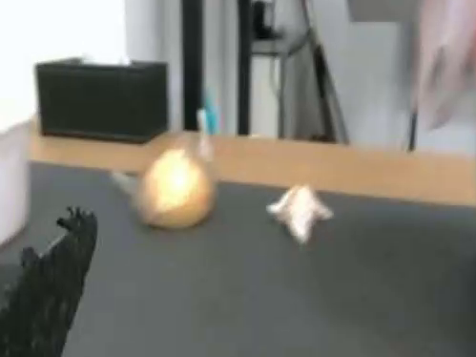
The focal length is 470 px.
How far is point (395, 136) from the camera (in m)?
2.987
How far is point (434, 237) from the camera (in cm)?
49.6
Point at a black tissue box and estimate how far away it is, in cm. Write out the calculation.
Position in the image: (88, 100)
Opposite edges: (38, 98), (166, 103)
Span in pixels = √((166 - 38)² + (103 - 98)²) = 128 px
Real span ≈ 22.0 cm
Depth = focal length × real span / span in pixels = 470 × 22.0 / 128 = 80.8 cm
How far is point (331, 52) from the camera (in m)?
2.945
